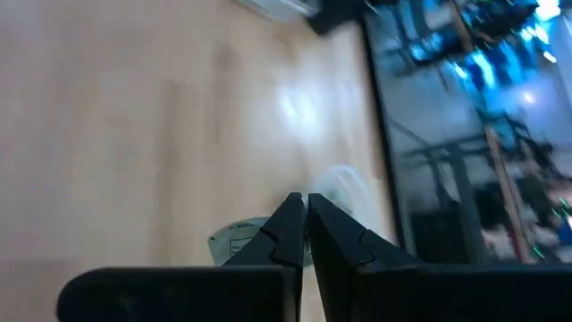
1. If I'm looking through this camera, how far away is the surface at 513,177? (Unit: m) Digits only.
2.56
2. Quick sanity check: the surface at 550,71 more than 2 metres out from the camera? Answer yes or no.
Yes.
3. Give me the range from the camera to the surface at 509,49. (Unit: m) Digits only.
2.68
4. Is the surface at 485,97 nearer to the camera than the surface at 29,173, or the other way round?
surface at 29,173
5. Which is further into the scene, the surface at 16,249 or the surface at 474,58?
surface at 474,58
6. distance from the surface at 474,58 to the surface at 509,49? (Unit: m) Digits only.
0.28
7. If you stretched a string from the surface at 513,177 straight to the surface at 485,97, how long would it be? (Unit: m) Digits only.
0.79
